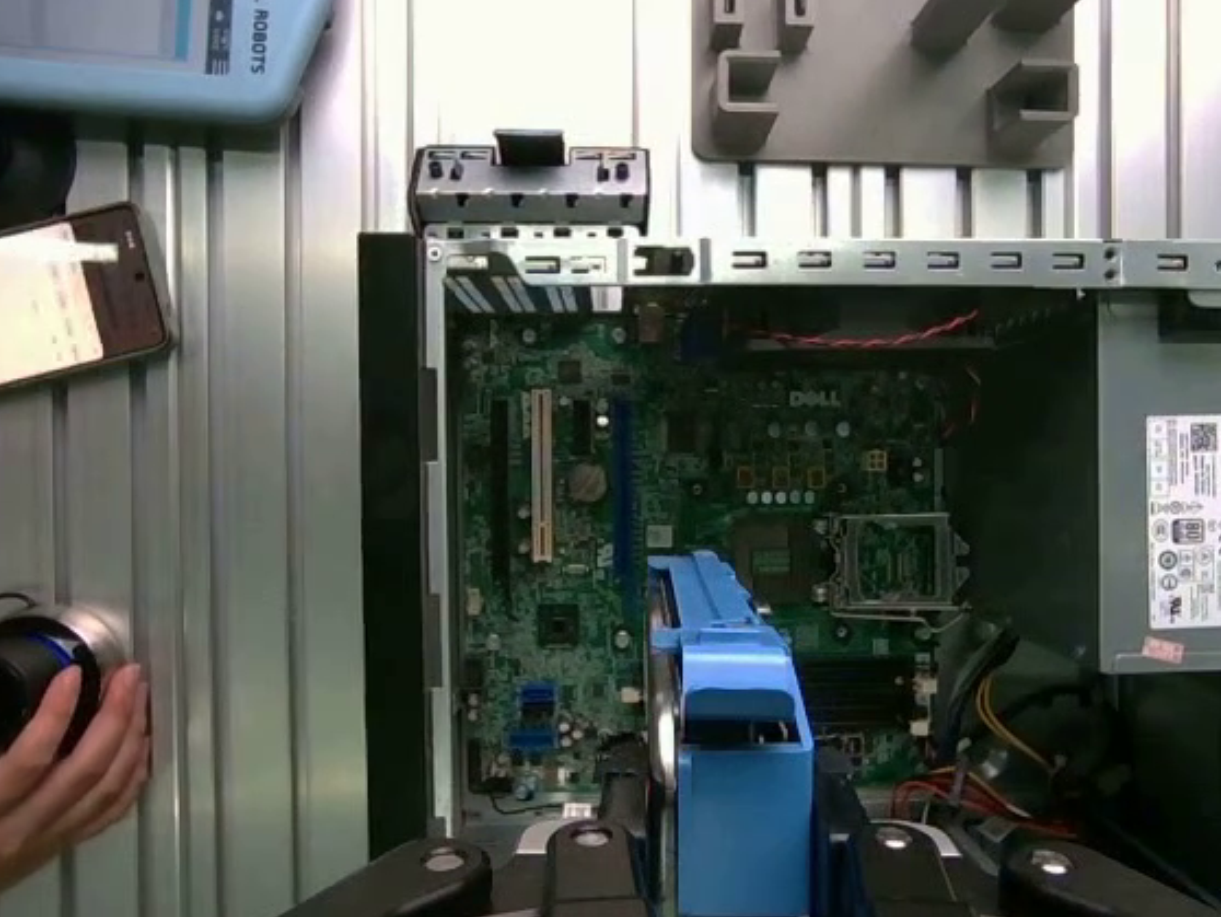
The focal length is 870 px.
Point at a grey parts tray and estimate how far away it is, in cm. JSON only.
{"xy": [852, 42], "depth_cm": 45.8}
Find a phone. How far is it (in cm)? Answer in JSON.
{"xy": [64, 294], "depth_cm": 43.2}
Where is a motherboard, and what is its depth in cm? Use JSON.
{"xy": [618, 438], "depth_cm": 43.9}
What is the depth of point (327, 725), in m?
0.451
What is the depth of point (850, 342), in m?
0.299
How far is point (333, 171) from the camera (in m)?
0.449
